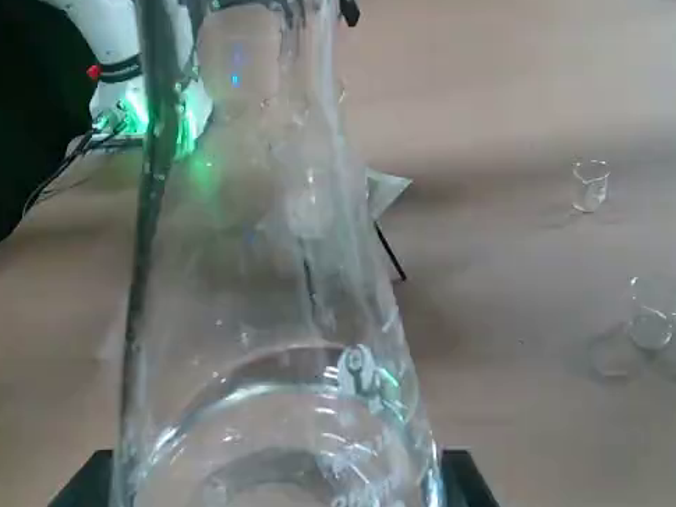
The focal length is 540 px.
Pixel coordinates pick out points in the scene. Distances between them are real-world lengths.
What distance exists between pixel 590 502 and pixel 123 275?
2.120 feet

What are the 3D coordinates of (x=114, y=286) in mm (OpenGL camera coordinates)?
(-323, -48, -767)

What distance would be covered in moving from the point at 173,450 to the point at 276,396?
7.9cm

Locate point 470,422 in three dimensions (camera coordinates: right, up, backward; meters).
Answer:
(0.122, -0.157, -0.498)

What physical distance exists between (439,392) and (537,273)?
179mm

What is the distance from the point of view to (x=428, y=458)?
1.490ft

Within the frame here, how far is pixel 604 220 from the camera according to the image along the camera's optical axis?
0.627 m

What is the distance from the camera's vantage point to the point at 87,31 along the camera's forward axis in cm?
94.1

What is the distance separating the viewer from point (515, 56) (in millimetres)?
928

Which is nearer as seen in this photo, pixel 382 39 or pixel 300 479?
pixel 300 479

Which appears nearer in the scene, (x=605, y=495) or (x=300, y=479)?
(x=300, y=479)

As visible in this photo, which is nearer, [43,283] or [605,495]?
[605,495]

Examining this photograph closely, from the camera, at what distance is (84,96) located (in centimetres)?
108.2

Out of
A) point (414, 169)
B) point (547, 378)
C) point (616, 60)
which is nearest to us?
point (547, 378)

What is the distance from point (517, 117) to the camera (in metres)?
0.807

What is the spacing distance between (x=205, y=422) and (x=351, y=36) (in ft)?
3.598

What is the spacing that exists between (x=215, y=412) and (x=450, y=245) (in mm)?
495

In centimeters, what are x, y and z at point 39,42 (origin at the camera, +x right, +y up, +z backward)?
(-56.7, 40.2, -100.8)

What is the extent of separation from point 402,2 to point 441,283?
835 mm

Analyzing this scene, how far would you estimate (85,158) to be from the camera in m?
1.078

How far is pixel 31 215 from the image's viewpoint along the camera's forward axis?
3.205 ft

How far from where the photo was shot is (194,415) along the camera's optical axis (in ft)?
0.645

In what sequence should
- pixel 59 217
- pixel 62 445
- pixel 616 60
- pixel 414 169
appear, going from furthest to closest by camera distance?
pixel 59 217 > pixel 616 60 > pixel 414 169 > pixel 62 445
